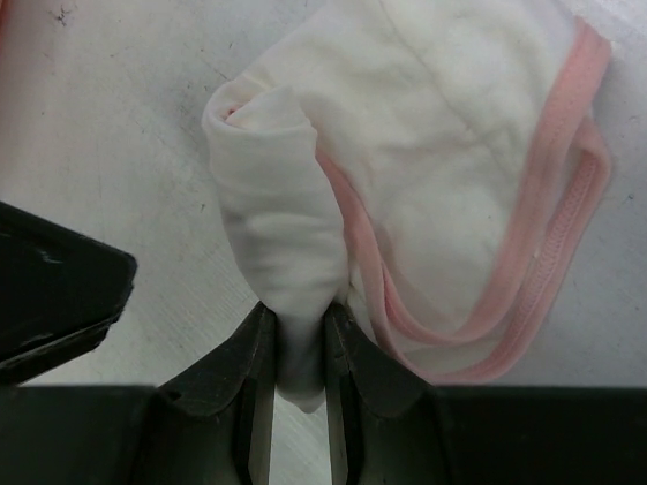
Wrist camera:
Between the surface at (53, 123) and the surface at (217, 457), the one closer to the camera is the surface at (217, 457).
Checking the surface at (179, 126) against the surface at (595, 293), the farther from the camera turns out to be the surface at (179, 126).
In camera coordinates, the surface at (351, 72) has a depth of 4.8in.
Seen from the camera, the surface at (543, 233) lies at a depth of 4.5in.
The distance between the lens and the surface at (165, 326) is 7.6in.
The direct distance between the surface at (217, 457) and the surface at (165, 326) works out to 6.1in.
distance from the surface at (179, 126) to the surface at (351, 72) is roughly 2.9in
